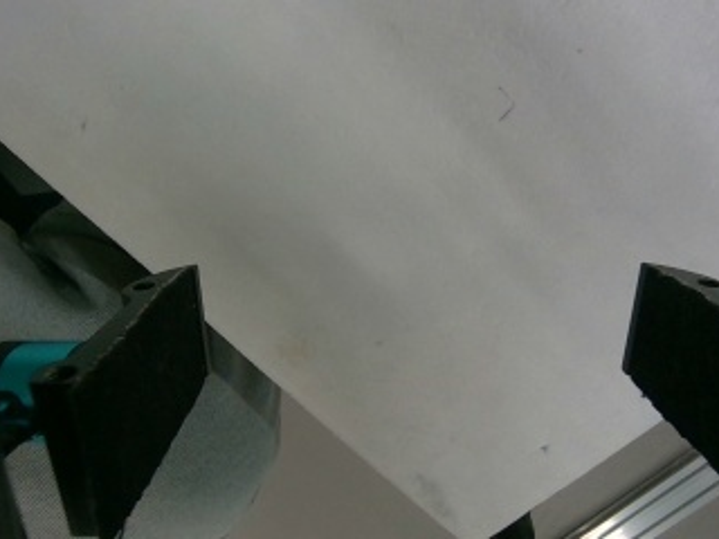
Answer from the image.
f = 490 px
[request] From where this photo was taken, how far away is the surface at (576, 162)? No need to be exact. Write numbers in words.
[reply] Thirteen centimetres.
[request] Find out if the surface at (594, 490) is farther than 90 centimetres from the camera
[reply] No.
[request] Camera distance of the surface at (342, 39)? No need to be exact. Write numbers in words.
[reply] Thirteen centimetres.
